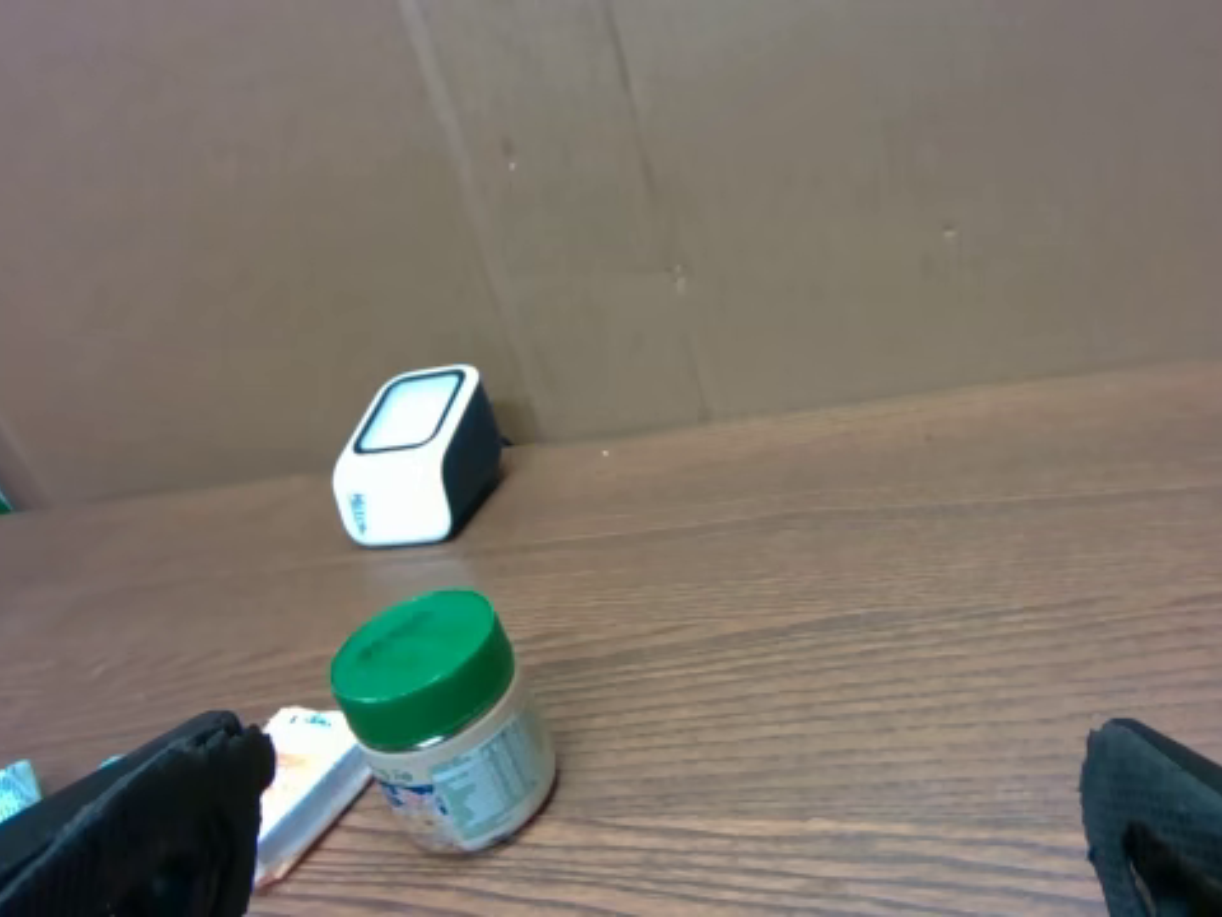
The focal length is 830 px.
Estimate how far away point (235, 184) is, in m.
0.659
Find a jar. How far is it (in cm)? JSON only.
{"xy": [428, 686], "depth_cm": 29.1}
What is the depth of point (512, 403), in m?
0.696
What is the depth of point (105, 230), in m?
0.711
